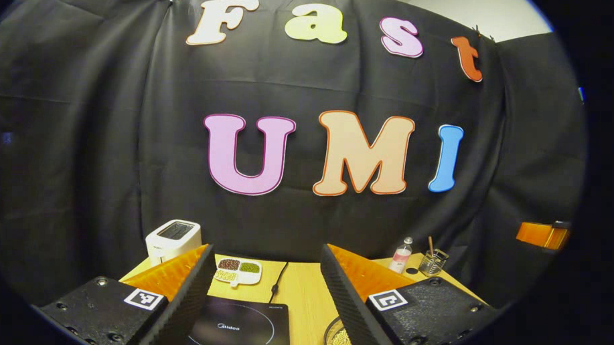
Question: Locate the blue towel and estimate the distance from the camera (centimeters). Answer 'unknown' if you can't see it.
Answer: unknown

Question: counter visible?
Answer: yes

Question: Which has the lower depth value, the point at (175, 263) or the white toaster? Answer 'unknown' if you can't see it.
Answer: the point at (175, 263)

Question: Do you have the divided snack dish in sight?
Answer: yes

